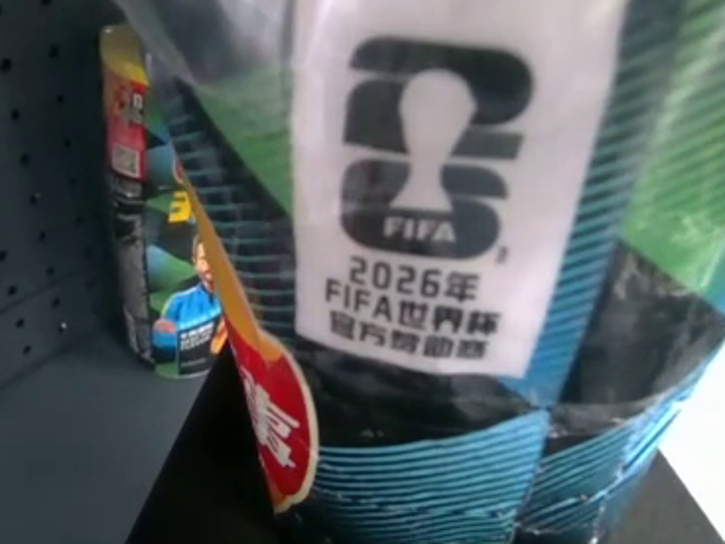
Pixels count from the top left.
How far into the scene is point x=38, y=32, counting from the camera? Use cm.
Answer:
about 29.5 cm
Which is further into the scene, point x=0, y=192 or point x=65, y=428?
Answer:
point x=65, y=428
Which is nearer to us in this shot, point x=62, y=71 or point x=127, y=450?
Answer:
point x=62, y=71
how far between point x=42, y=170 and point x=65, y=428
Use cm.
Answer:
about 14.6 cm
